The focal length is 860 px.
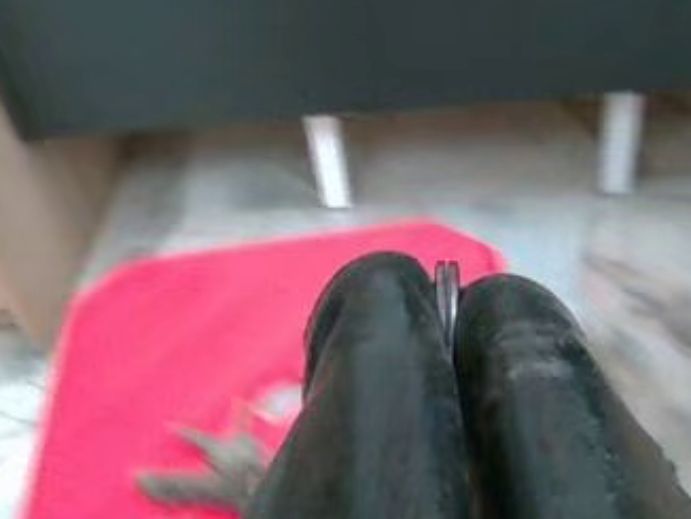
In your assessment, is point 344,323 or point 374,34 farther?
point 374,34

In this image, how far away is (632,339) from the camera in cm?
100.7

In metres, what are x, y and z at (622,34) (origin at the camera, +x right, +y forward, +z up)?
(0.310, 0.954, 0.251)

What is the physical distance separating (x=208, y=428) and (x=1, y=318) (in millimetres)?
789

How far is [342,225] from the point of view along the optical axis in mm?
1252

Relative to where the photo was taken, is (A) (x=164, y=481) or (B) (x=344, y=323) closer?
(B) (x=344, y=323)

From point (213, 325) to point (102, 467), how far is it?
10.4cm

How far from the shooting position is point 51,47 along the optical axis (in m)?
1.011

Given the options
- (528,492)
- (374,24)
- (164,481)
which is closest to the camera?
(528,492)

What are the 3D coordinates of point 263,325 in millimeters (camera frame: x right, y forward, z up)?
(-46, 483, -38)

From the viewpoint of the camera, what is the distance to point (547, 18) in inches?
37.28

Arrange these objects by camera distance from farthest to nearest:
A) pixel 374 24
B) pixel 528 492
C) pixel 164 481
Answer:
pixel 374 24 > pixel 164 481 > pixel 528 492

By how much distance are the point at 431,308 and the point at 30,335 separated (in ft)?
3.623

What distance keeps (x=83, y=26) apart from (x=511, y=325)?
999mm

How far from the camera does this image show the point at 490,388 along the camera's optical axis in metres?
0.069

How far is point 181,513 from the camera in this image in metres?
0.391

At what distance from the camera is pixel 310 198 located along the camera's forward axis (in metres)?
1.310

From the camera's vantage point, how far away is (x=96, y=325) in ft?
1.654

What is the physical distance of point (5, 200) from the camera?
3.472ft

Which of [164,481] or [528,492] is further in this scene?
[164,481]

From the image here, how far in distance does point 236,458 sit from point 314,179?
96.3cm

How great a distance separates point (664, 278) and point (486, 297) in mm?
1063

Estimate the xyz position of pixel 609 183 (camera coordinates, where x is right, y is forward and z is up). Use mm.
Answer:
(374, 1197, 107)
